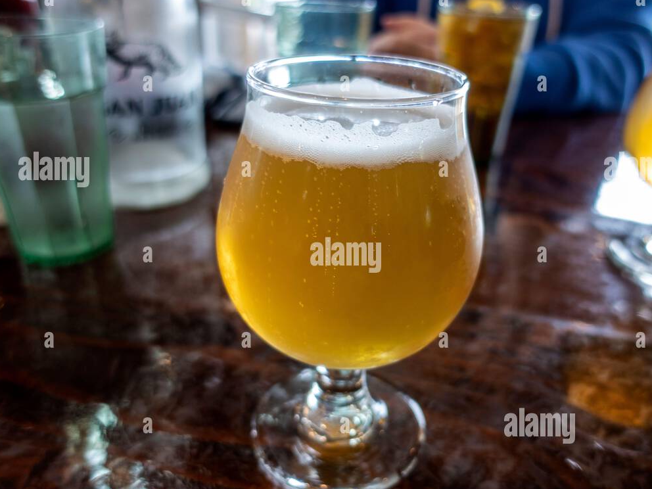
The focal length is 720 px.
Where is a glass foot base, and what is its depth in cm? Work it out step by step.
Location: (338, 457)
Edges: (252, 440), (422, 444)
Size in pixels = √((422 - 252)² + (444 - 440)²) = 170 px
Physical size ≈ 6.8 cm
Depth = focal length · physical size / size in pixels = 720 · 6.8 / 170 = 28.8 cm
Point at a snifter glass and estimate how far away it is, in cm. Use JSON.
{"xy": [346, 254], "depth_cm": 24.0}
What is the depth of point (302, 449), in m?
0.288
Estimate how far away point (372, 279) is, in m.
0.242
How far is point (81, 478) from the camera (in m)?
0.259
